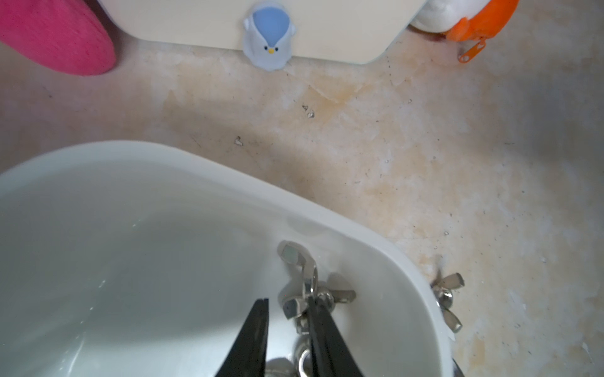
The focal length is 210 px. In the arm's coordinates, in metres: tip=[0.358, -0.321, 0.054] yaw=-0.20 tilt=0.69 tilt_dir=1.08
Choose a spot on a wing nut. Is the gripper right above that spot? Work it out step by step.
Wing nut: at (339, 295)
Going straight down, the gripper lands at: (281, 288)
Offset right in the image ≈ 0.033 m
Offset up in the image ≈ -0.003 m
Image right, in the arm's axes = (cos(yaw), sin(yaw)) = (cos(-0.20), sin(-0.20)) = (0.980, -0.199)
Image up, in the arm's axes = (-sin(yaw), cos(yaw)) = (0.199, 0.980)
Move = offset right * image right + offset up * image up = 0.033 * (0.980, -0.199) + (-0.003) * (0.199, 0.980) = (0.032, -0.010) m
New position = tip + move = (0.358, -0.321) + (0.032, -0.010) = (0.390, -0.331) m
Distance to move = sqrt(0.032^2 + (-0.010)^2) = 0.034 m
Lined up (within 0.02 m)? 0.034 >= 0.02, so no
